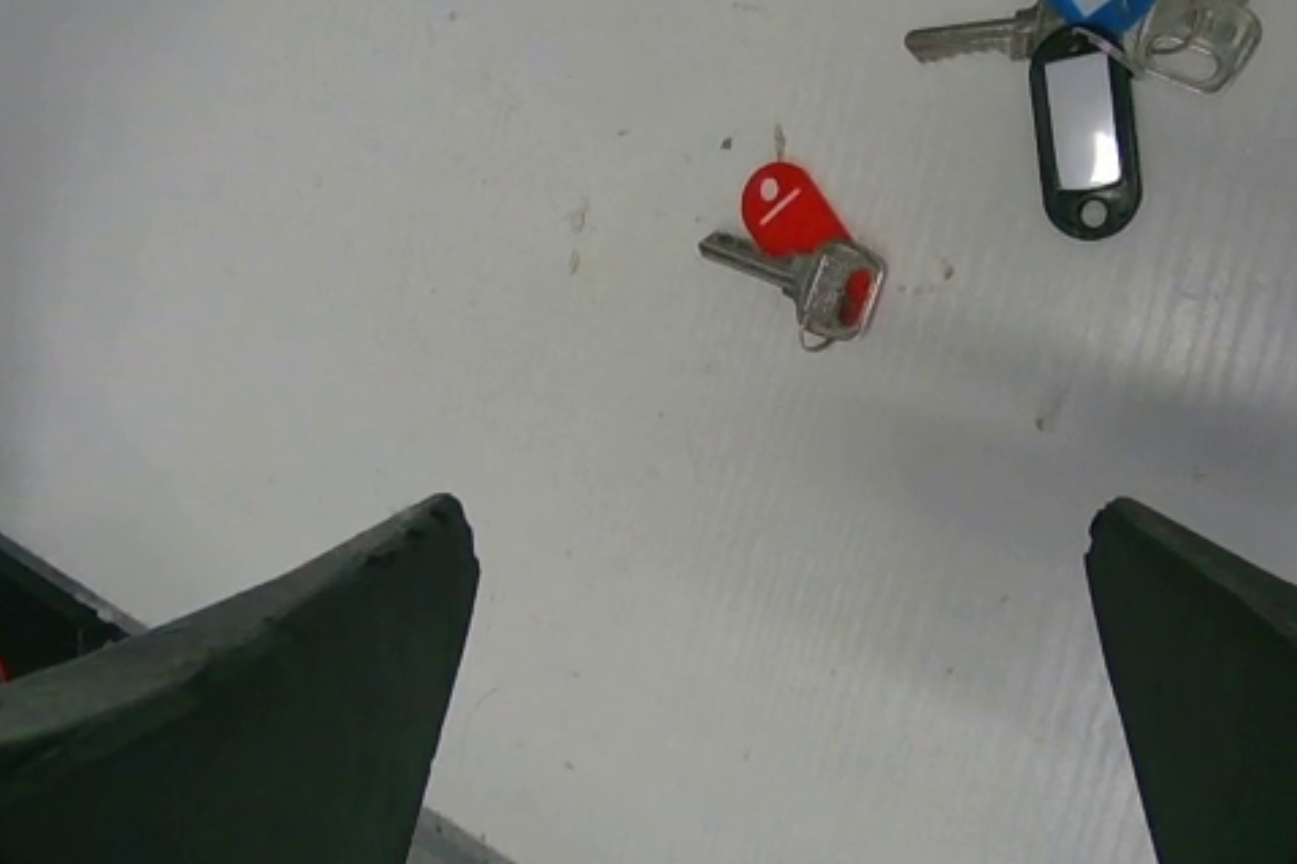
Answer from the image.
Suppose a robot drags the black-tagged key located at (1087, 120) a little to the left. Relative to the image, is that toward the centre or away from the centre?
Toward the centre
Which side of the black-tagged key located at (1087, 120) is the inner side, facing the red-tagged key located at (783, 209), in the image, left or right?
Left
